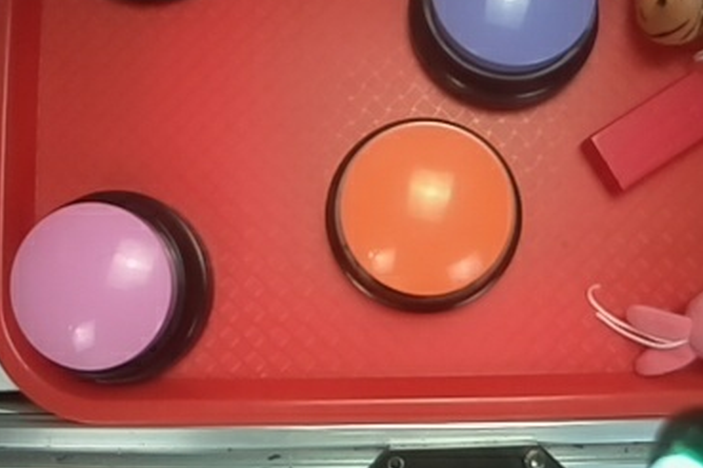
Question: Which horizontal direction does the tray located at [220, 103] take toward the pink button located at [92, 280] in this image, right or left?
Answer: left

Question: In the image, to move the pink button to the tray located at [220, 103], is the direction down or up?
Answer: up

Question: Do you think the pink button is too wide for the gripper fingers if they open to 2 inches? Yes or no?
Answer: yes

